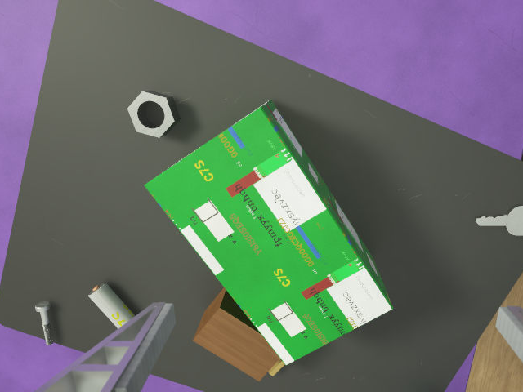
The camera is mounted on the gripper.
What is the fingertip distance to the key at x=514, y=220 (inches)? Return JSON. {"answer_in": 8}
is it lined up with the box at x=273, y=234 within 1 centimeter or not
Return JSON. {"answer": false}
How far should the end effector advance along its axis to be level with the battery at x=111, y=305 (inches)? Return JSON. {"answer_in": 6}
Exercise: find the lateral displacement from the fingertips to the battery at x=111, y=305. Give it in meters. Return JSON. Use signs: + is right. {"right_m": -0.15}
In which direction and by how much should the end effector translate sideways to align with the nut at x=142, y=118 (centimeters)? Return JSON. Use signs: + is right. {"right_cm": -11}
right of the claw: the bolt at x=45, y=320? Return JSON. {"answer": false}
